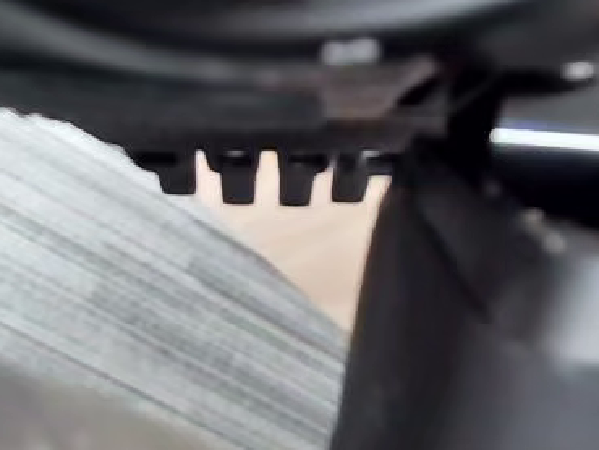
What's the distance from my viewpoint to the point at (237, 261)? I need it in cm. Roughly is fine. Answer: about 60 centimeters
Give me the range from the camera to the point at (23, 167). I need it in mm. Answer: about 524 millimeters
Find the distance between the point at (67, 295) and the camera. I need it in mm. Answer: about 509 millimeters
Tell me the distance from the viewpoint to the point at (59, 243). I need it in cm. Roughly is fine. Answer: about 52 centimeters
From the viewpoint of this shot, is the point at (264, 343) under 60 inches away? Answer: yes
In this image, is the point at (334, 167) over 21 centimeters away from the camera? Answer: no
